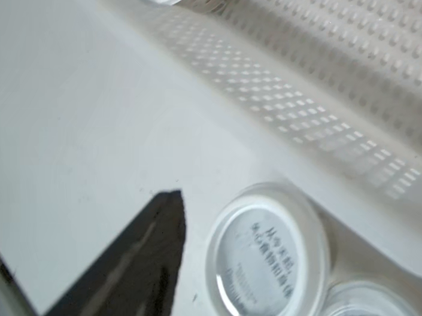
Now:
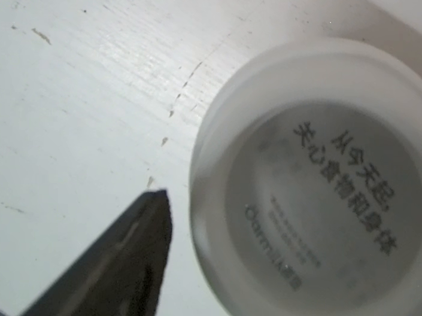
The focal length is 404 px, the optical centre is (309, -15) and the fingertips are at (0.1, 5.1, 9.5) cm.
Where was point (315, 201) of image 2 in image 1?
[257, 265]
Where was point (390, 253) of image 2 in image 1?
[289, 298]
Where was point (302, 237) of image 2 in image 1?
[249, 285]
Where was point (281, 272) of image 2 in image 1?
[238, 305]
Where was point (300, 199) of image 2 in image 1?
[250, 264]
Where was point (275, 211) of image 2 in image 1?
[239, 270]
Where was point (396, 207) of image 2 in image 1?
[292, 271]
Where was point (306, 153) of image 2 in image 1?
[254, 238]
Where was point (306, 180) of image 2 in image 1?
[253, 253]
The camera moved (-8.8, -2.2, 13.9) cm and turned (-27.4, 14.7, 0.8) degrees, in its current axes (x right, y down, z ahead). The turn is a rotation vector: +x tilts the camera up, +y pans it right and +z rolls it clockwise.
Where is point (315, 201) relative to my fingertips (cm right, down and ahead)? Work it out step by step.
Match in image 1: (257, 265)
Lens distortion: small, but non-square pixels can throw off triangulation
Depth by eye ≈ 10.1 cm
Right of the camera ≈ 0.1 cm
Down from the camera ≈ 5.1 cm
Offset = (right, down, depth) - fingertips = (0.1, 5.1, 10.1) - (0.1, 5.1, 9.5) = (0.0, 0.0, 0.6) cm
Between the fingers? maybe
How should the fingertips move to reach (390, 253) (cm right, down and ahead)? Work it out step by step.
Match in image 1: (289, 298)
Lens distortion: small
With the camera's turn undone = (289, 298) rotated by (27.4, -14.7, -0.8) degrees = (197, 65)
Shift in x = 197 - 390 = -193 px
Pixels from centre = 197 - 309 = -112 px
Depth = (focal length · move right - pixels from centre · move ahead) / shift = (404 · (-8.8) - (-112) · 13.9) / (-193) = (-3555.2 - (-1556.8)) / (-193) = -1998.4 / (-193) = 10.4 cm
Right of the camera ≈ 2.1 cm
Down from the camera ≈ 6.5 cm
Offset = (right, down, depth) - fingertips = (2.1, 6.5, 10.4) - (0.1, 5.1, 9.5) = (2.0, 1.4, 0.9) cm
Between the fingers? maybe
